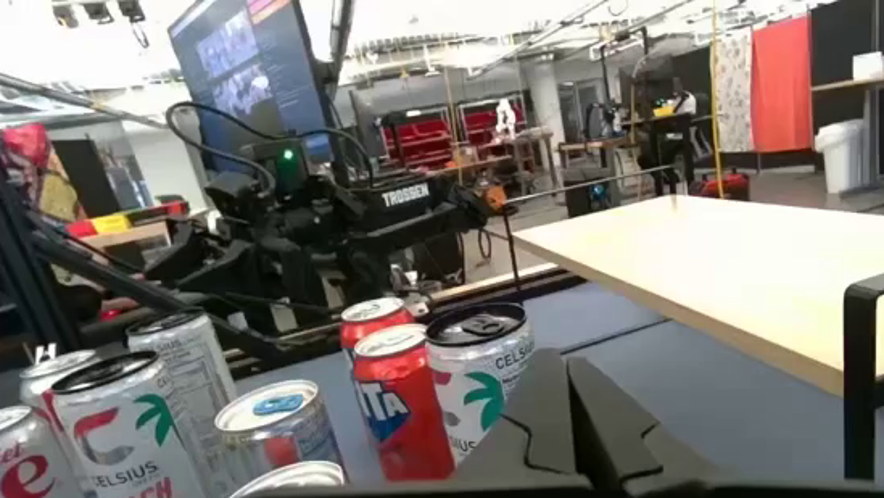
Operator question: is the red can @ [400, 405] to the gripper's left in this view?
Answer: yes
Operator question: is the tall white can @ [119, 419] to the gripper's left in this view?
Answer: yes
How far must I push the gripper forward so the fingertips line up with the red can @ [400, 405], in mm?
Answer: 216
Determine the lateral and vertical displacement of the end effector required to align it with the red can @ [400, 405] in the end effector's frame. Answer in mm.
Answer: 91 to the left; 143 down
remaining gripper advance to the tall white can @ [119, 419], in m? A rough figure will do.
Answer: 0.16
